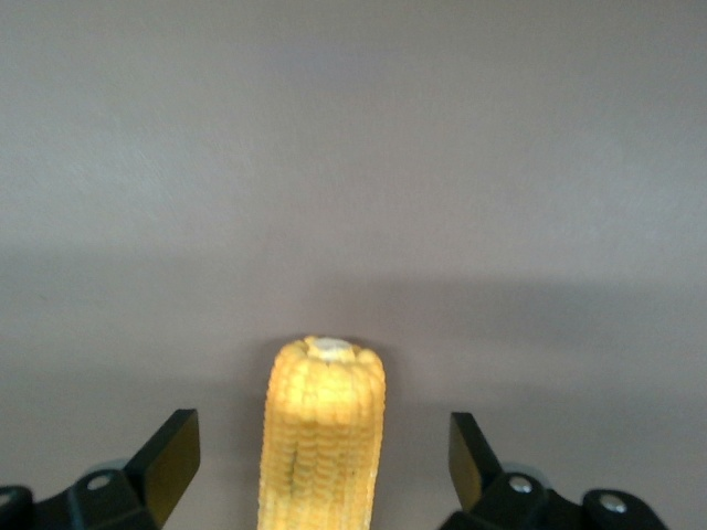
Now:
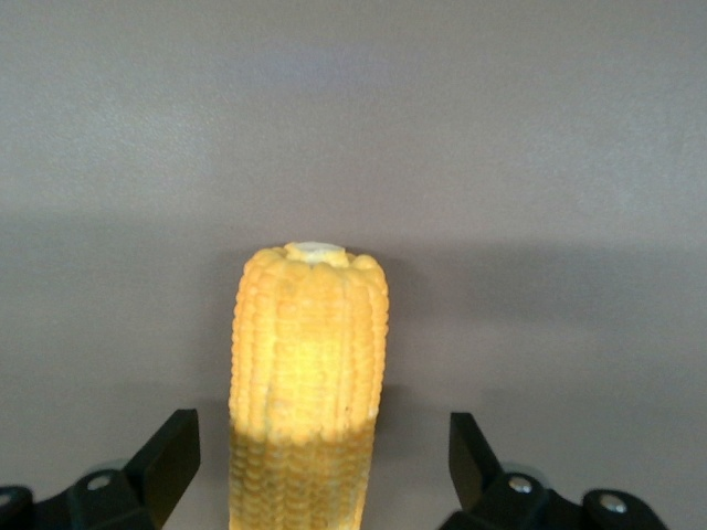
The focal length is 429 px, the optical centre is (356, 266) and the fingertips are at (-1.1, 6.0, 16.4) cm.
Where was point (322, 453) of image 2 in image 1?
[334, 509]
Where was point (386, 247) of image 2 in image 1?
[384, 337]
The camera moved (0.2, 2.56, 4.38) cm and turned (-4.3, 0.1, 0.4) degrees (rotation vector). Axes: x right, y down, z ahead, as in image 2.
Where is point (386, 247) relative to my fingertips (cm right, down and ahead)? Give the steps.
In image 1: (384, 337)
Lens distortion: small
Corrected for the turn = (384, 337) rotated by (4.3, -0.1, -0.4) degrees = (383, 304)
Parallax in y = 304 − 247 = 57 px
Pixels from centre = 304 − 266 = 38 px
Depth = (focal length × move down − pixels from centre × move ahead) ÷ parallax = (429 × 2.56 − 38 × 4.38) ÷ 57 = (1098.24 − 166.44) ÷ 57 = 931.8 ÷ 57 = 16.3 cm
Right of the camera = (x − centre x) × depth ÷ focal length = (386 − 356) × 16.3 ÷ 429 = 1.1 cm
Down from the camera = (y − centre y) × depth ÷ focal length = (247 − 266) × 16.3 ÷ 429 = -0.7 cm
From the fingertips = (right, down, depth) − fingertips = (1.1, -0.7, 16.3) − (-1.1, 6.0, 16.4) = (2.2, -6.7, -0.1) cm
Between the fingers? no
